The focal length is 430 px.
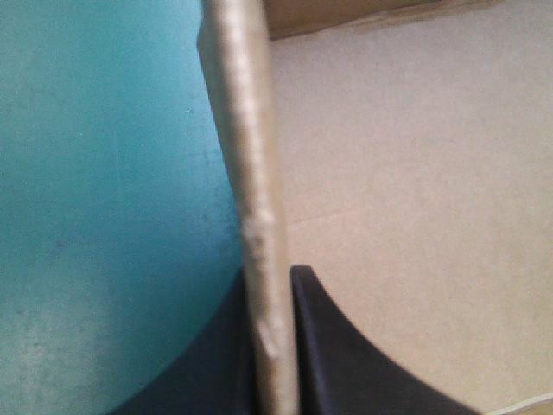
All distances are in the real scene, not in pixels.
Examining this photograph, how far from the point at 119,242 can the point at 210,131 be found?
3.11 inches

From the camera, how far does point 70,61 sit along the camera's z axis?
24.7 centimetres

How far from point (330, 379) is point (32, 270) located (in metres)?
0.21

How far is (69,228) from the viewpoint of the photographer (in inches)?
9.05

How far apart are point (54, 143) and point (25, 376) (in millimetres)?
121

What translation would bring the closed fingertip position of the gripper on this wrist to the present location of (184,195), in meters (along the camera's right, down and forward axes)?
(-0.051, -0.026, 0.119)

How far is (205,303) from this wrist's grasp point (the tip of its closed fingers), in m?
0.12

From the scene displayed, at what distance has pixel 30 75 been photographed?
0.799 ft

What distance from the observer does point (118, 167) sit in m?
0.24

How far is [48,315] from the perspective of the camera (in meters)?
0.22

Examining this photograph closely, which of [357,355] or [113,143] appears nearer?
[357,355]

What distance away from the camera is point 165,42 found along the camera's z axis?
25.6 cm

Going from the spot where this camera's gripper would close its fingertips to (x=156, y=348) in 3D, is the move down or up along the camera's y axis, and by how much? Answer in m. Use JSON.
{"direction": "down", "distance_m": 0.053}

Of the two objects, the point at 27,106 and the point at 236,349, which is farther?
the point at 27,106

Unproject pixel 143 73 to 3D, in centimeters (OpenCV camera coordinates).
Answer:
(-7.5, -6.6, 25.1)

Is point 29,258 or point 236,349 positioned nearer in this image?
point 236,349

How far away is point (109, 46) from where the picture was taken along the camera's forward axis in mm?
252

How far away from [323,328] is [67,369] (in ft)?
0.61

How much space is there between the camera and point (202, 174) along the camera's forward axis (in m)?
0.24

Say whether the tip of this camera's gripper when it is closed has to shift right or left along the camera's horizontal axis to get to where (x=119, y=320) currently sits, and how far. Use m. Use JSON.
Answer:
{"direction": "left", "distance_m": 0.081}

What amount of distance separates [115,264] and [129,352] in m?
0.04

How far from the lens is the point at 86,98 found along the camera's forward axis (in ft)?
0.80

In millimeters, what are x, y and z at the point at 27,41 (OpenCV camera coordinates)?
(-141, -83, 247)

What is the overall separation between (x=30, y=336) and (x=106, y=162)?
0.10m

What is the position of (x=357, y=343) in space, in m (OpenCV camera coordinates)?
(0.015, 0.029, 0.079)
